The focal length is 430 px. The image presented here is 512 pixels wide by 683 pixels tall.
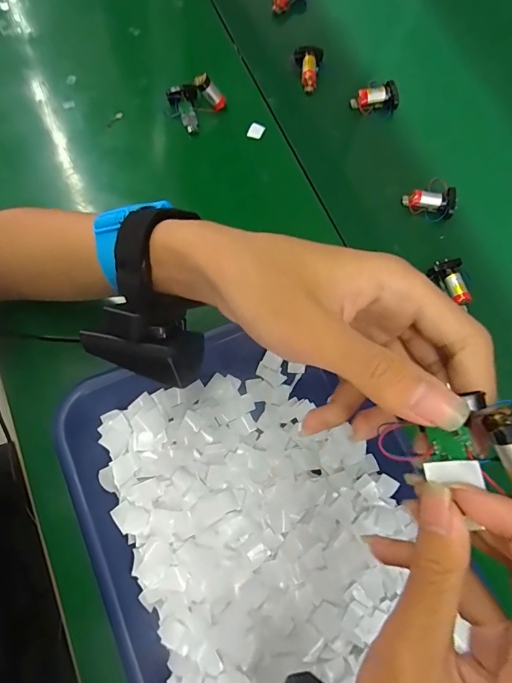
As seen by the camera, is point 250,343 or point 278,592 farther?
point 250,343

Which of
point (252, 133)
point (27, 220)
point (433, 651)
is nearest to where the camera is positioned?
point (433, 651)

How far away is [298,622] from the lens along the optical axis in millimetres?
308

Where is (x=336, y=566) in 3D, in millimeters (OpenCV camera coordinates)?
(61, 169, 320)

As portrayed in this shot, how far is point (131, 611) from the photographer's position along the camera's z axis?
299mm

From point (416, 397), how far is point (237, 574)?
238mm

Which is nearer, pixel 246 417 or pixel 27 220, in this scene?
pixel 27 220

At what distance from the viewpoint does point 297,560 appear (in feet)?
1.056

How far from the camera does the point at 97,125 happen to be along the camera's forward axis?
1.493 feet

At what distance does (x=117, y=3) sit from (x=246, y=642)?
67.0 cm

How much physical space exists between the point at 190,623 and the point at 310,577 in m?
0.092

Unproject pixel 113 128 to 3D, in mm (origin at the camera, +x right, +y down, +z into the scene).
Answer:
(-152, -227, 454)

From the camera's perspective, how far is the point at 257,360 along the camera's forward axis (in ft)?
1.243

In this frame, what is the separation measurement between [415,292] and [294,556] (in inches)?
9.43

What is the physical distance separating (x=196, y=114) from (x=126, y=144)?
0.272 feet

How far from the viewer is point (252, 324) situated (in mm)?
180

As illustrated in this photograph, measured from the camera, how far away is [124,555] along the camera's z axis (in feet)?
1.019

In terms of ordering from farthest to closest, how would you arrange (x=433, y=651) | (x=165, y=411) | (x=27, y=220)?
(x=165, y=411) > (x=27, y=220) > (x=433, y=651)

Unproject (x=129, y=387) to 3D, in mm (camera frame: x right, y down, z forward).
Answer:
(-104, 38, 350)

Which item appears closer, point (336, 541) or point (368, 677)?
point (368, 677)

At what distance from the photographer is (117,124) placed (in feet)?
1.494

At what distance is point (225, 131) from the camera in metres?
0.468

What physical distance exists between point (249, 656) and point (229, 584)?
4.9 cm
